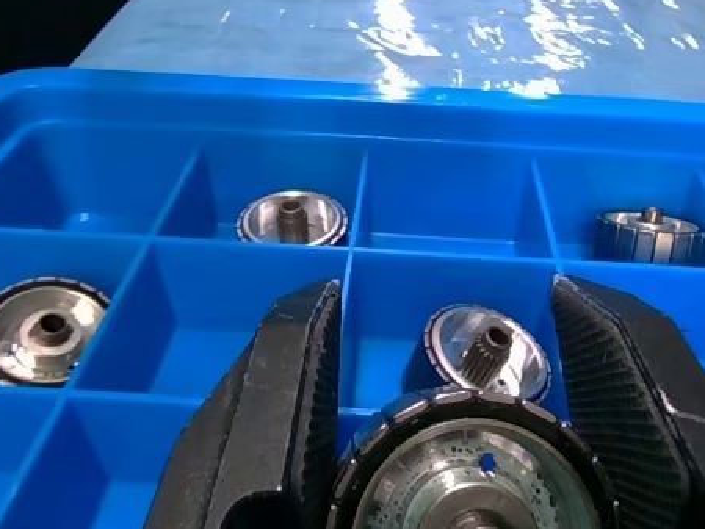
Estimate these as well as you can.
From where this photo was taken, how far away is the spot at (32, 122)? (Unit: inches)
7.6 inches.

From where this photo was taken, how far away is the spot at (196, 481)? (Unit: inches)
2.4 inches.

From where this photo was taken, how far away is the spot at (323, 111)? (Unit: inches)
7.4 inches.

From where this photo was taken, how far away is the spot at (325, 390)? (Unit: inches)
3.1 inches.

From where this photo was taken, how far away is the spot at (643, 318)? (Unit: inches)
3.1 inches.

